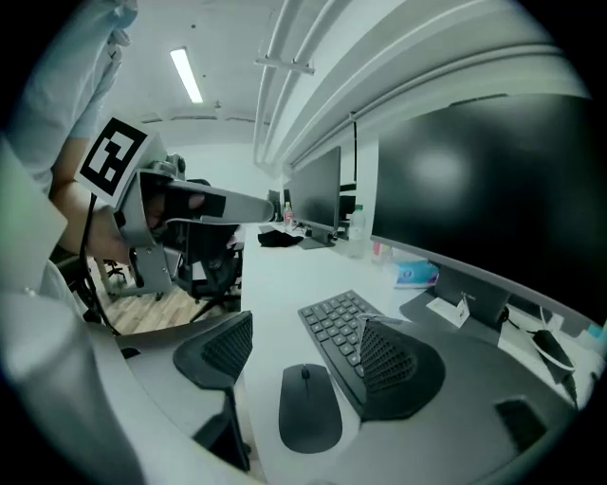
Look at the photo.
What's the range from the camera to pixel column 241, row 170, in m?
2.74 m
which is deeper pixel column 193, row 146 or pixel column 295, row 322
pixel column 193, row 146
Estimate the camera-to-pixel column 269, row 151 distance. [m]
2.53 m
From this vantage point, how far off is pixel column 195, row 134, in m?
2.15 m
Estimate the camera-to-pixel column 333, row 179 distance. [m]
0.50 m
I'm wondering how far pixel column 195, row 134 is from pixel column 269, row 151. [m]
1.72 m
